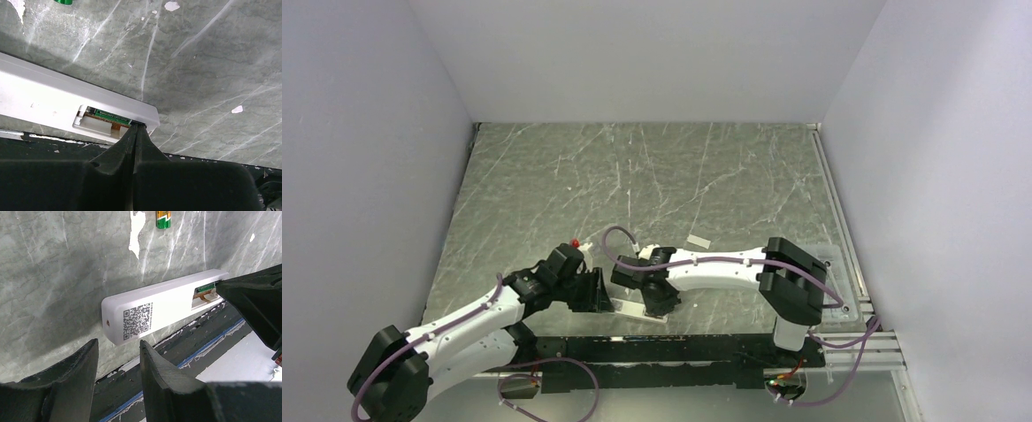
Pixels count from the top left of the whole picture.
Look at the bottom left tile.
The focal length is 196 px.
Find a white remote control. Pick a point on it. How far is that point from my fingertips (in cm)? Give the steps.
Where the fingertips would meet: at (118, 343), depth ~ 14.9 cm
White remote control: at (161, 308), depth ~ 16.6 cm
Forward = object depth - fingertip depth = 16.6 - 14.9 = 1.7 cm
Right of the fingertips ~ 3.6 cm
Down from the fingertips ~ -2.8 cm
Straight-line distance = sqrt(forward**2 + right**2 + down**2) = sqrt(1.7**2 + 3.6**2 + (-2.8)**2) = 4.9 cm
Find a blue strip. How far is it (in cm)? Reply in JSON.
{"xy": [206, 346], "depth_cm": 28.8}
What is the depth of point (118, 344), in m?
0.157
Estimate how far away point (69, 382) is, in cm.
7.5
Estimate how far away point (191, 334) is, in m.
0.256
